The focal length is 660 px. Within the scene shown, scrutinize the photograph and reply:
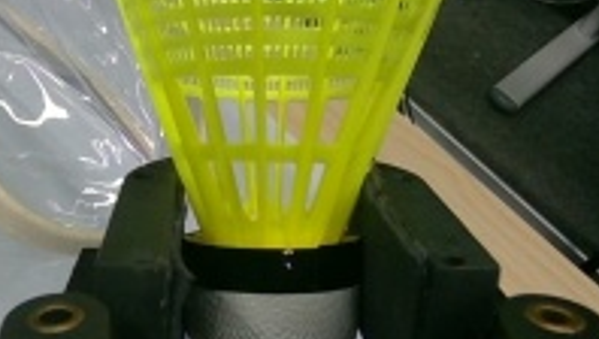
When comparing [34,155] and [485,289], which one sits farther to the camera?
[34,155]

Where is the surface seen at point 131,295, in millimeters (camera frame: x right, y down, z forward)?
(-19, 14, 71)

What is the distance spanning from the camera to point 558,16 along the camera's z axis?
1.652 metres

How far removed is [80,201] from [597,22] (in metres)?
1.494

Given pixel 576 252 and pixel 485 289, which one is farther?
pixel 576 252

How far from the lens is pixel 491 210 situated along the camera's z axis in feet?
1.554

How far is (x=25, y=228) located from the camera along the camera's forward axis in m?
0.147

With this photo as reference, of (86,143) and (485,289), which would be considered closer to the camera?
(485,289)

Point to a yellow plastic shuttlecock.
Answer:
[276, 10]

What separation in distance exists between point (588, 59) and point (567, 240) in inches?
20.28

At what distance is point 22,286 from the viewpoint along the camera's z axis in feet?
1.080

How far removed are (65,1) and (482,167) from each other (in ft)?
3.407

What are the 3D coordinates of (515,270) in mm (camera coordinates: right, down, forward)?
(140, 67, 452)

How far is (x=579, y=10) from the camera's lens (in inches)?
65.81

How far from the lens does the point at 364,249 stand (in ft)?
0.300

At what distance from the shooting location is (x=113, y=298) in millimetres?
71

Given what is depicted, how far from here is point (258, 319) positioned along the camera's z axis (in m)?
0.084

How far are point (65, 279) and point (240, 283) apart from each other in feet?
0.928
